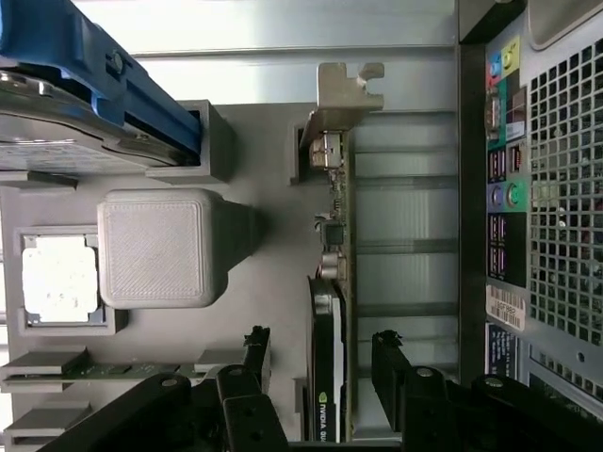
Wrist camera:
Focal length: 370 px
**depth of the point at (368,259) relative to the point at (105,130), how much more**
0.118 m

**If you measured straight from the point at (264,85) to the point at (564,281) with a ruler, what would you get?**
0.187 m

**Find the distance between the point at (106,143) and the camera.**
0.128 m

